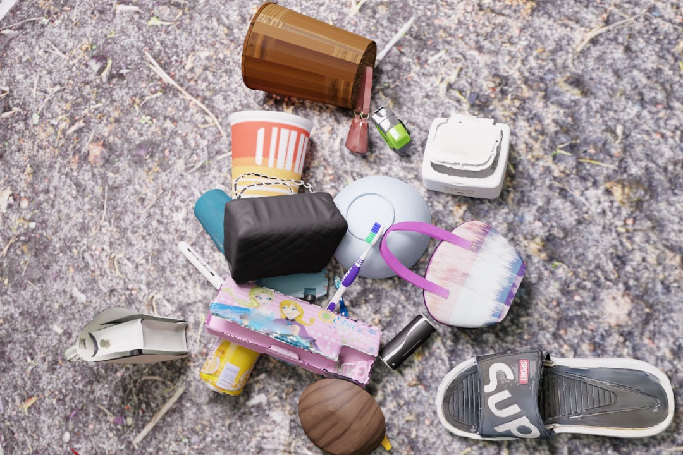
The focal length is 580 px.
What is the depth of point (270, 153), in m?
0.796
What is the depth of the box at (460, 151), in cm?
76.9
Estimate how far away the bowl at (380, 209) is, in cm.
80.2
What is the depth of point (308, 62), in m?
0.800
